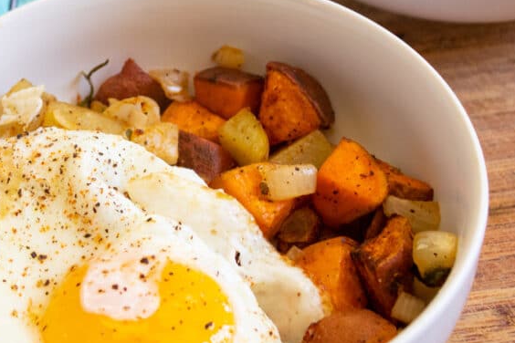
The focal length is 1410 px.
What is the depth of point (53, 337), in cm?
34.4
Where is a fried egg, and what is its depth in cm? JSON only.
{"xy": [102, 274], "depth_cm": 35.2}
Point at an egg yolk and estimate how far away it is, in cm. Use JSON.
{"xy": [136, 342], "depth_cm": 33.8}
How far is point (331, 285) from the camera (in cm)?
36.2
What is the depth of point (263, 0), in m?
0.413
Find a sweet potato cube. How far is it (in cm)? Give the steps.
Position in the image: (386, 264)
Edge pixels: (377, 312), (396, 215)
Span in pixels = sqrt((396 - 377)^2 + (312 - 215)^2) = 99 px
True span: about 2.5 cm
Distance = focal length * true span / span in pixels = 1410 * 2.5 / 99 = 35.6 cm
